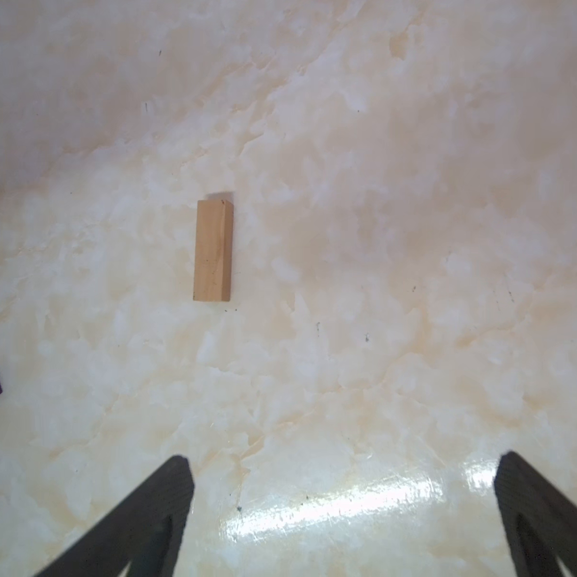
Q: width of the plain wood block at column 214, row 211?
[A] 0.9 cm
[B] 1.6 cm
[C] 2.9 cm
A: [C]
Q: How far off is the plain wood block at column 214, row 211 from whoever took this picture?
[A] 40.5 cm
[B] 64.0 cm
[C] 25.6 cm
[D] 101.2 cm
A: [C]
